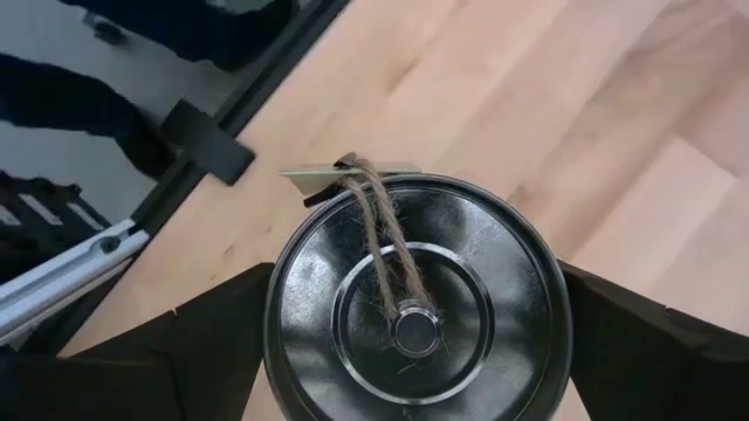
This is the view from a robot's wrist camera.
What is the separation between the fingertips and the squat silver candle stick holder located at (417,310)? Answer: 2.0 cm
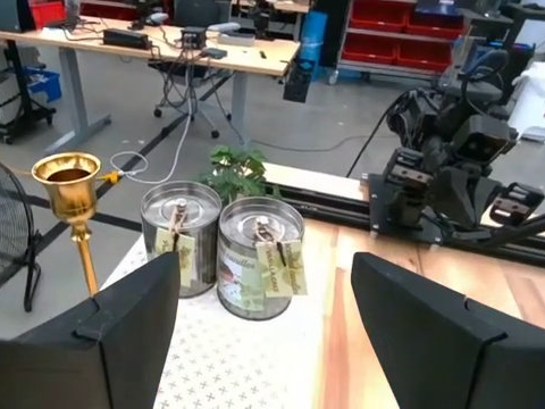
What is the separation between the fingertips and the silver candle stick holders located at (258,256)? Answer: 18.9 cm
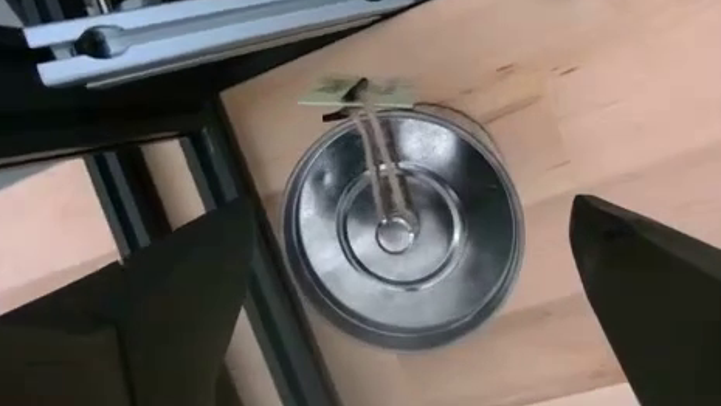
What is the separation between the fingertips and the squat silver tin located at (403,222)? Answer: 4.4 cm
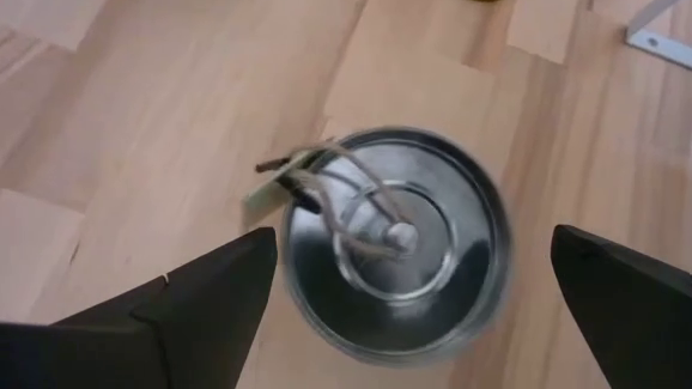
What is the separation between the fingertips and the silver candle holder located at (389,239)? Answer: 1.9 cm
